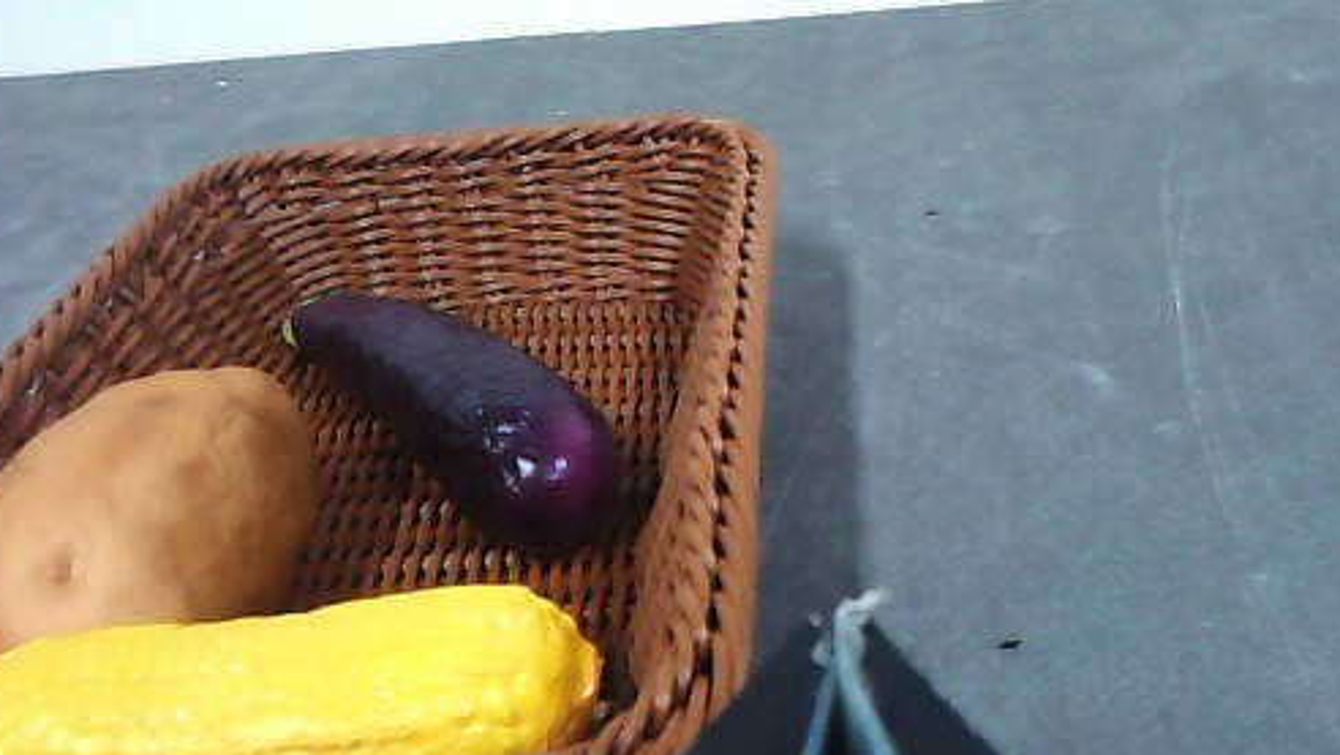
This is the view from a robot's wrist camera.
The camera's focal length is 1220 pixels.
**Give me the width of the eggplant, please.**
3.8 centimeters

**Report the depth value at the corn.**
21.7 centimeters

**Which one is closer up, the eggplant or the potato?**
the potato

